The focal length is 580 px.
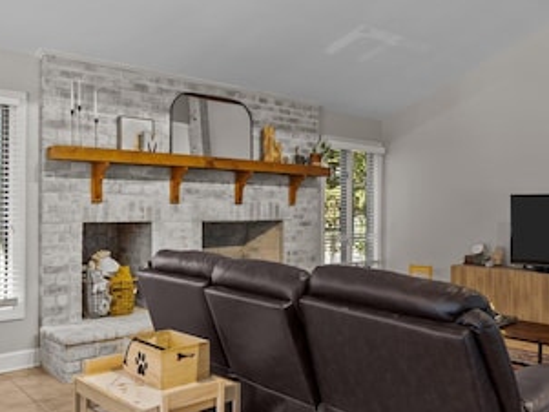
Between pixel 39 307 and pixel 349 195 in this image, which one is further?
pixel 349 195

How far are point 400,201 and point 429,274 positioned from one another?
1.12 m

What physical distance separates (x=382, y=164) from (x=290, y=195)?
5.60ft

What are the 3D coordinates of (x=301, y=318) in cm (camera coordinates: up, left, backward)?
(-46, -12, -237)

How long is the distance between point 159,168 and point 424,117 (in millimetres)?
3429

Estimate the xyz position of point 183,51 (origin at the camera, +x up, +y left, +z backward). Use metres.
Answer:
(1.34, 0.77, -5.16)

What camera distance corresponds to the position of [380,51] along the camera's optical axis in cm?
580

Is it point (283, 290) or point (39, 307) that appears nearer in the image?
point (283, 290)

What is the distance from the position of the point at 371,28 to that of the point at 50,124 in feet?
9.55

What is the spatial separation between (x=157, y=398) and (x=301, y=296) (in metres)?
0.73

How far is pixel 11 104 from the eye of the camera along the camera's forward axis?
4663 millimetres

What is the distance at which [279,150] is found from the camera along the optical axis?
6.19 m

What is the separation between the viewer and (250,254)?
6.45 meters

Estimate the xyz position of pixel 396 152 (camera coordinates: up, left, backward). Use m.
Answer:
(0.70, -1.60, -7.37)

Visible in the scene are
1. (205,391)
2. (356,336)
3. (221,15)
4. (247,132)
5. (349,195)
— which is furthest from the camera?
(349,195)

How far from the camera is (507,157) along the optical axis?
20.2ft

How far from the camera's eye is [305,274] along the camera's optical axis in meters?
2.42

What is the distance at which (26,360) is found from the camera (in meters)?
4.70

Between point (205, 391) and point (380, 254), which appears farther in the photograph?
point (380, 254)

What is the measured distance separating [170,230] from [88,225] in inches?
27.5

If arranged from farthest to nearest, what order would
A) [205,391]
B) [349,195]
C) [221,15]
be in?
[349,195], [221,15], [205,391]

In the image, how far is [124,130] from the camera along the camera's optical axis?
5.15 meters

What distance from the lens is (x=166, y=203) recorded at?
5383 millimetres
